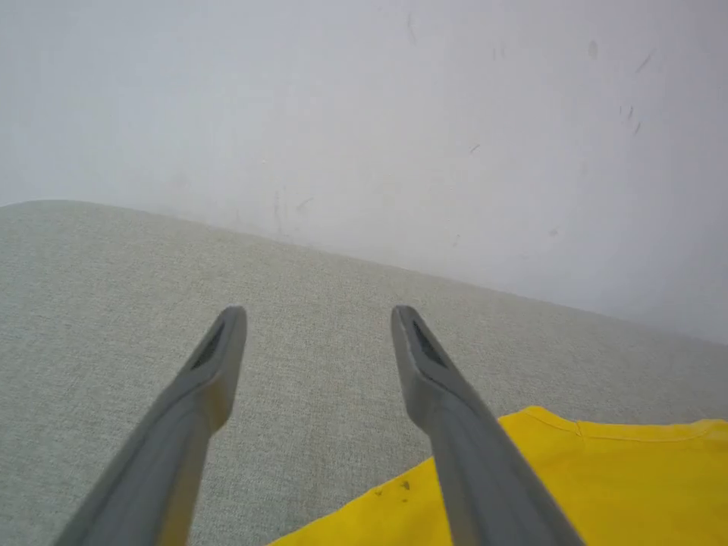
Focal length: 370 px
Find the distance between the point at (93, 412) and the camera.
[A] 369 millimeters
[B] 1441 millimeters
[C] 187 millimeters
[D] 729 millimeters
[C]

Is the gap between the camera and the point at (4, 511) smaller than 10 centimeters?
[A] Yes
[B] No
[B]

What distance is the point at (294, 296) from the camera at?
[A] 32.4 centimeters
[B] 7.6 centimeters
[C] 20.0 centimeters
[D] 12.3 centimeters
[A]

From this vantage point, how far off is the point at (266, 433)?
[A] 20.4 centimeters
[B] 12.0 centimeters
[A]

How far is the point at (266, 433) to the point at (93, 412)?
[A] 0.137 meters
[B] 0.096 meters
[B]

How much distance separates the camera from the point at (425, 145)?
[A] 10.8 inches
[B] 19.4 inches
[B]

